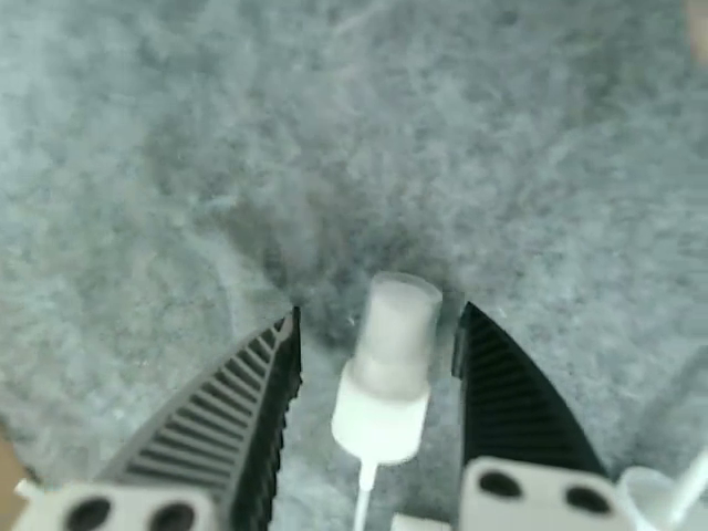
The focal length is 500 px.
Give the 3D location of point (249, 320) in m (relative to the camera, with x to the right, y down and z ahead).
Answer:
(-0.030, 0.015, 0.142)

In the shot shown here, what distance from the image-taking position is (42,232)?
0.488 feet

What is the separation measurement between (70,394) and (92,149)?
0.082m

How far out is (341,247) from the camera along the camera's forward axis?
0.131 meters

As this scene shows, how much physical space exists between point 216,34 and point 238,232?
1.94 inches

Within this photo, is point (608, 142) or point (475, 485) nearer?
point (475, 485)

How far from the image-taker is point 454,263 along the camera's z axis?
12.7 centimetres

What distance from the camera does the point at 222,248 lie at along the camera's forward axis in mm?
138

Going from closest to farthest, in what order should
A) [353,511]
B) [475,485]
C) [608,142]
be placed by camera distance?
[475,485]
[608,142]
[353,511]

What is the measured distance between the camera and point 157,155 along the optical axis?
0.134m

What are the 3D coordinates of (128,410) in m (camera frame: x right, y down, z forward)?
(-0.072, 0.046, 0.162)

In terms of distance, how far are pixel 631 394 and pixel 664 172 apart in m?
0.056

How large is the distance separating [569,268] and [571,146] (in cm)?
2.9

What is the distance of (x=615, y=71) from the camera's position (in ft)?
0.355

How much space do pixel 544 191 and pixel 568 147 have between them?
0.011m

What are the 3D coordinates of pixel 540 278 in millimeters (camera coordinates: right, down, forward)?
(46, 2, 124)

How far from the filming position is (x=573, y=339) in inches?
4.99

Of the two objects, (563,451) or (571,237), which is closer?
(563,451)

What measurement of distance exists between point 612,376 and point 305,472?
0.300 ft

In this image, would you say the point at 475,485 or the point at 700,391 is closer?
the point at 475,485

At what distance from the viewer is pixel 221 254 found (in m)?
0.138

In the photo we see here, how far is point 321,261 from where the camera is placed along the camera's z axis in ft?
0.437

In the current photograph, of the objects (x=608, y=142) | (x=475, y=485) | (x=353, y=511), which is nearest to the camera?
(x=475, y=485)
